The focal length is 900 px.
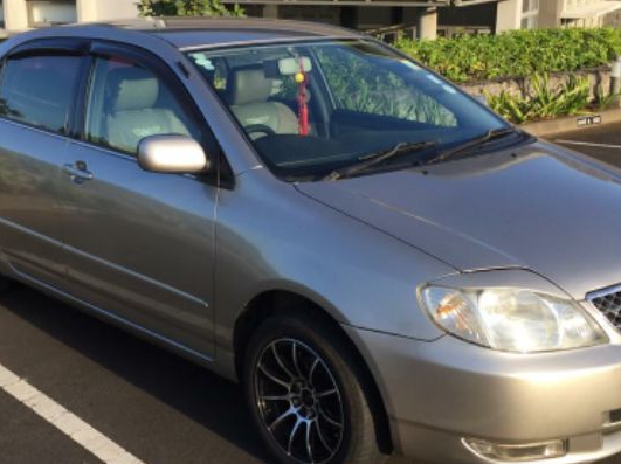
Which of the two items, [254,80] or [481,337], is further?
[254,80]

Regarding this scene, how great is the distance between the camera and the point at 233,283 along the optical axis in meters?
3.41

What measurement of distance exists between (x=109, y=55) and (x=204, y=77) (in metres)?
0.67

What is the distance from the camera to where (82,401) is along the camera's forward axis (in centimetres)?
407

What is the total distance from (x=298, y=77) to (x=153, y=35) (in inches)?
27.1

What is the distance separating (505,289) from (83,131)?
227 centimetres

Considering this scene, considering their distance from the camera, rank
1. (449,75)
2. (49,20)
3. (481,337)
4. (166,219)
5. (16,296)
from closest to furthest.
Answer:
(481,337) → (166,219) → (16,296) → (449,75) → (49,20)

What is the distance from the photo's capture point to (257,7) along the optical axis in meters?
15.5

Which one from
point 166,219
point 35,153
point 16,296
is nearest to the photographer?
point 166,219

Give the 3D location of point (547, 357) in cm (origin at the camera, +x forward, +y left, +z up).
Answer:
(282, -75, -39)

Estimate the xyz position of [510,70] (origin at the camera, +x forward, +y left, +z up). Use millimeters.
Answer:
(11715, -2606, 2103)

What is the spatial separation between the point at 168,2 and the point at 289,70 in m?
7.03

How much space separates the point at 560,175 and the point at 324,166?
1.00 meters

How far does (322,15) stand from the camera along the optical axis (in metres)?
16.7

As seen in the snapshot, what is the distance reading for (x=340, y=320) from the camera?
9.90ft

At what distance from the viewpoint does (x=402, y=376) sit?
2.90 metres

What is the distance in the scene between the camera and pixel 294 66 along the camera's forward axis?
421 centimetres

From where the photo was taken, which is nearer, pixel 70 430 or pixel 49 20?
pixel 70 430

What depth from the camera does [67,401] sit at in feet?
13.4

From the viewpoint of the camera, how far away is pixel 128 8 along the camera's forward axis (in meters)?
15.1

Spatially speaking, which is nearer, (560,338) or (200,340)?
(560,338)

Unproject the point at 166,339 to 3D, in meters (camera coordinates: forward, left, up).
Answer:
(3.90, 0.62, -0.47)

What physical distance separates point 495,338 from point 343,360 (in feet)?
1.74
